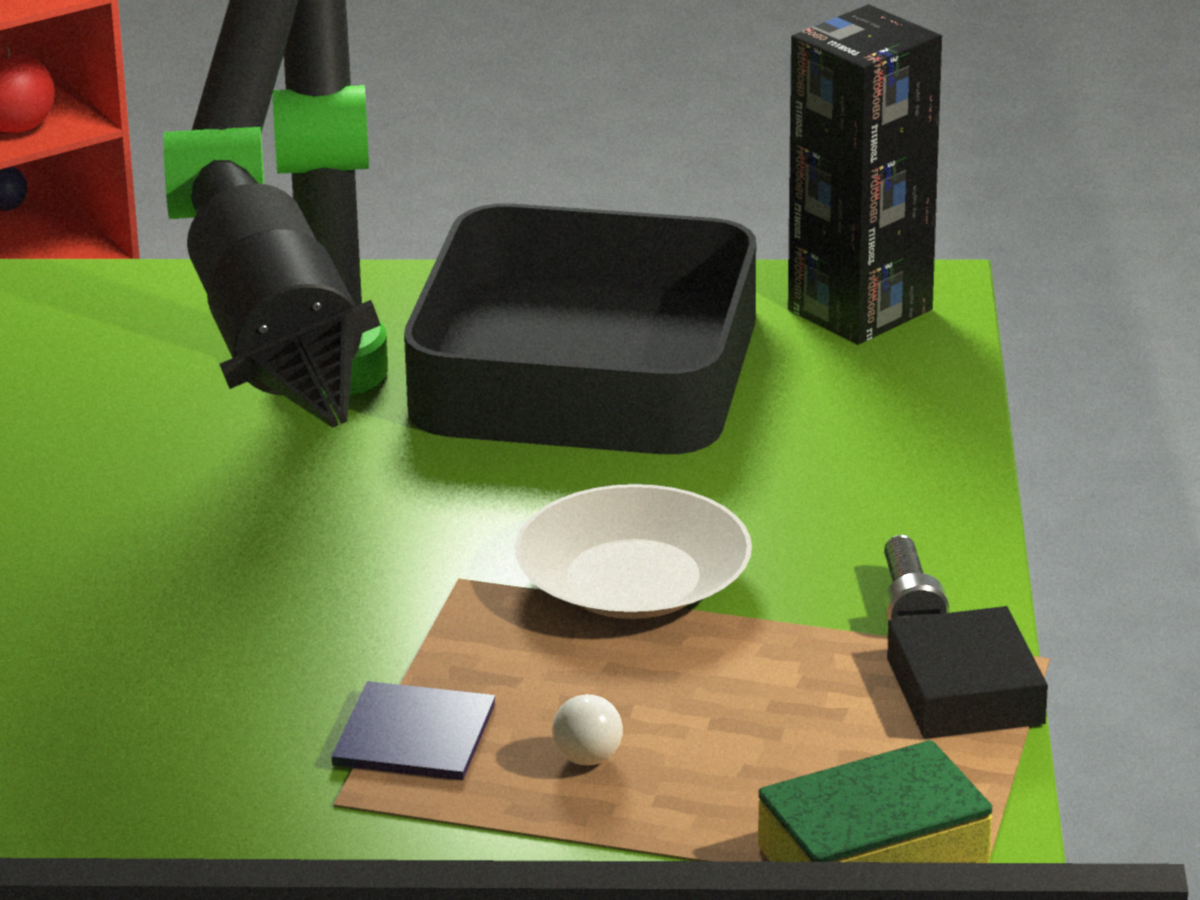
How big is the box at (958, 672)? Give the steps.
True size ~ 8.3 cm
Endpoints: (897, 680), (1036, 663)
Size in the image = sqrt((1036 - 897)**2 + (680 - 663)**2) = 140 px
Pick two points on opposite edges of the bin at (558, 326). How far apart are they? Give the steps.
True size ~ 23.2 cm
Endpoints: (410, 316), (749, 340)
Size in the image = sqrt((749 - 410)**2 + (340 - 316)**2) = 340 px
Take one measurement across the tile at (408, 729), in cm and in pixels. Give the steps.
True size ~ 8.0 cm
Endpoints: (347, 722), (480, 738)
Size in the image = sqrt((480 - 347)**2 + (738 - 722)**2) = 134 px
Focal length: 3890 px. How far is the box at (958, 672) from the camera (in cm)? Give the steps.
Distance from the camera = focal length * true size / size in the image = 3890 * 8.3 / 140 = 230.6 cm
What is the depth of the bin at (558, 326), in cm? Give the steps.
Distance from the camera = focal length * true size / size in the image = 3890 * 23.2 / 340 = 265.4 cm
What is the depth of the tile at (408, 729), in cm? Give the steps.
Distance from the camera = focal length * true size / size in the image = 3890 * 8.0 / 134 = 232.2 cm
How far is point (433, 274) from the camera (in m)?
2.636
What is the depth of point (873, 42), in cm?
259.1
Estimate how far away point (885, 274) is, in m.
2.657
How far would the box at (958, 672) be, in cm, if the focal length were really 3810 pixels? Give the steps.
Distance from the camera = focal length * true size / size in the image = 3810 * 8.3 / 140 = 225.9 cm
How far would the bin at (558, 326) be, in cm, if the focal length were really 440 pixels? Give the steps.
Distance from the camera = focal length * true size / size in the image = 440 * 23.2 / 340 = 30.0 cm
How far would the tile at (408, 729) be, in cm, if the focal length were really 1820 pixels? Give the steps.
Distance from the camera = focal length * true size / size in the image = 1820 * 8.0 / 134 = 108.7 cm
